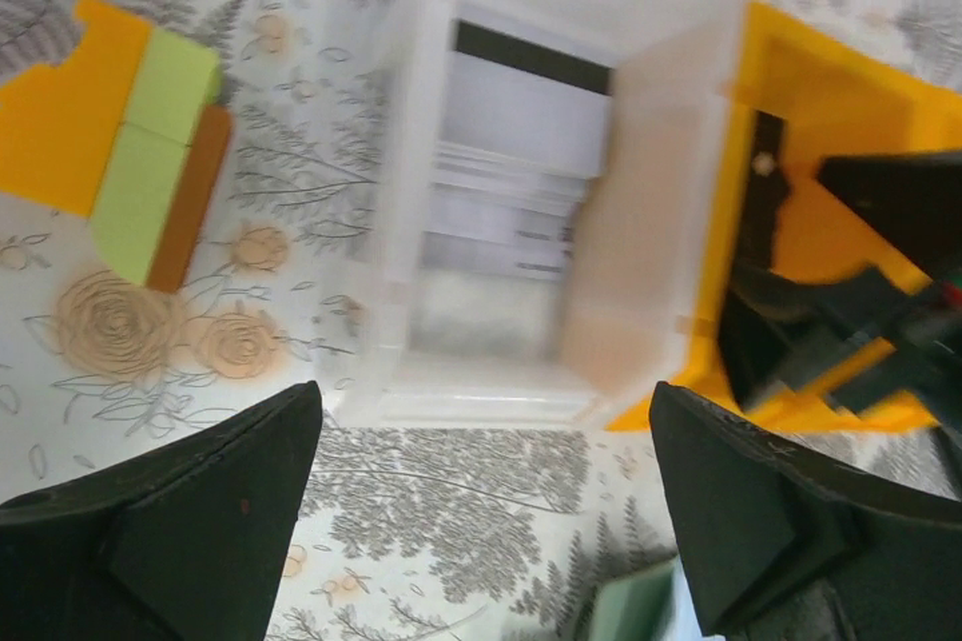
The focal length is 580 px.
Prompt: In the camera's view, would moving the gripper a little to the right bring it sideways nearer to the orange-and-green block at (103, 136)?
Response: no

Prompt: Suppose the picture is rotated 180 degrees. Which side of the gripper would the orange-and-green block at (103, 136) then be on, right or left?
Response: right

